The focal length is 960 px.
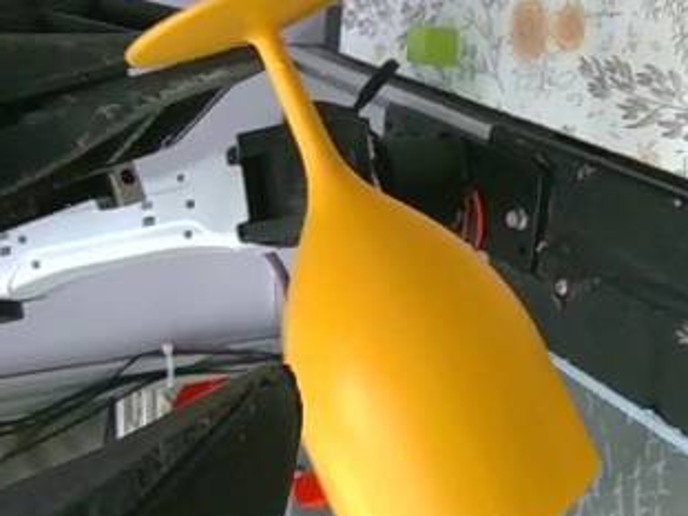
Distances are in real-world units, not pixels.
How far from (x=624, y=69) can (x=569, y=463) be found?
29.9cm

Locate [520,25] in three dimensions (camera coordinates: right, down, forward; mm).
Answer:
(110, -145, 588)

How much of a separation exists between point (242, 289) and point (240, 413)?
2.742 ft

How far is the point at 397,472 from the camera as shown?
0.885 feet

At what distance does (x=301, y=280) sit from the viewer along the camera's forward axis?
0.953ft

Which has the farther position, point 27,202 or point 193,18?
point 27,202

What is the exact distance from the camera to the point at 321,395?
0.280 m

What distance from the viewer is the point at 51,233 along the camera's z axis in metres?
0.637

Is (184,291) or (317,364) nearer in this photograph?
(317,364)

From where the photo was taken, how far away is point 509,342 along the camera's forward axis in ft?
0.906

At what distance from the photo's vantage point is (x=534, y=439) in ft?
0.882

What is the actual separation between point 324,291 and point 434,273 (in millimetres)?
32

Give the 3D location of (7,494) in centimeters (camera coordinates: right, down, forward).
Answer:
(-3.2, 2.3, 10.4)

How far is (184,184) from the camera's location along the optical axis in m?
0.603

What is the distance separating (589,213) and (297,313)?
298 mm

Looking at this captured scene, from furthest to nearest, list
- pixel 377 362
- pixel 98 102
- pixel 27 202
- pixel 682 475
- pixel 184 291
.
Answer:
pixel 184 291, pixel 682 475, pixel 27 202, pixel 98 102, pixel 377 362

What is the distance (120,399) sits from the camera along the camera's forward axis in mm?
957

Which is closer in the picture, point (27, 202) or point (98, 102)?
point (98, 102)

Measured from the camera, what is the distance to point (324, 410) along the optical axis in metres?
0.280

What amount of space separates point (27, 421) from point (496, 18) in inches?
21.55

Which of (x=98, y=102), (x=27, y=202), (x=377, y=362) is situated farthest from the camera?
(x=27, y=202)

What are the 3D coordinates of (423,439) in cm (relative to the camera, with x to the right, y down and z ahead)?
(2.3, 5.0, 26.7)

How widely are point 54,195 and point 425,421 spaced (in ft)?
0.517
